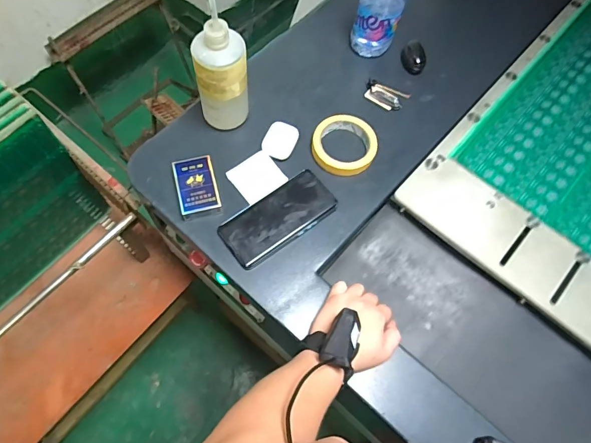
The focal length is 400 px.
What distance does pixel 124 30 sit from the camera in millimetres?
1596

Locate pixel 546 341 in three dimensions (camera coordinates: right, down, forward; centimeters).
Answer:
(33.5, 16.2, 55.1)

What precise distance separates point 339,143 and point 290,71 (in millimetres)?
152

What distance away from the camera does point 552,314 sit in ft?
1.802

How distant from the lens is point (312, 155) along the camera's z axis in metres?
0.633

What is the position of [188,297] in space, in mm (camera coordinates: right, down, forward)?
(-369, 259, 1317)

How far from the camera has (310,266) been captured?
0.561 meters

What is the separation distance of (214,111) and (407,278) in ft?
1.244

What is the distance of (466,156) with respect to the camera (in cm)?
64.1

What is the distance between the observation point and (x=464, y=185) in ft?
2.042

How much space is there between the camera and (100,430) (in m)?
1.154

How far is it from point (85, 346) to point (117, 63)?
134.1 centimetres

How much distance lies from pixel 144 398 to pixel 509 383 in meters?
1.091

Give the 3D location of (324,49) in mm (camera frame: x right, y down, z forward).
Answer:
(48, -303, 722)

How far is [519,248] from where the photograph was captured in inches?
23.04

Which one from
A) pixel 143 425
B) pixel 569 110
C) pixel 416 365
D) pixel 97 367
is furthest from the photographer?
pixel 143 425

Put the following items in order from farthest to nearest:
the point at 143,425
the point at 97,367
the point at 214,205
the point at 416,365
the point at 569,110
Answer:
the point at 143,425
the point at 97,367
the point at 569,110
the point at 214,205
the point at 416,365

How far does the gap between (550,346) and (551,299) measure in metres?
0.063

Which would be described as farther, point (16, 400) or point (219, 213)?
point (16, 400)

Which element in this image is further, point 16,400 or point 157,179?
point 16,400

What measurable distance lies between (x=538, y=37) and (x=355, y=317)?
659 mm

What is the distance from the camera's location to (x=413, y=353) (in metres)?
0.549

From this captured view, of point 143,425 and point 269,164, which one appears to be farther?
point 143,425
